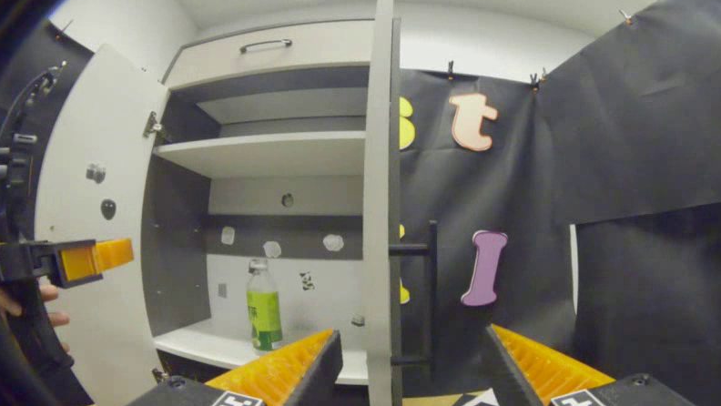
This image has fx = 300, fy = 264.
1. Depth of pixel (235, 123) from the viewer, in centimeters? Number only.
73.9
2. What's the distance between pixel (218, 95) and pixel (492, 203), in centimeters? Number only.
95.8
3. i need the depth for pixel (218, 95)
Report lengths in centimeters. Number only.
56.7
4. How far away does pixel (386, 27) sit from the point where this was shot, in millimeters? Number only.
204
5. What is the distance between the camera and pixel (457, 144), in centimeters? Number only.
103.6
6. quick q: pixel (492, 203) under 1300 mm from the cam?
Yes
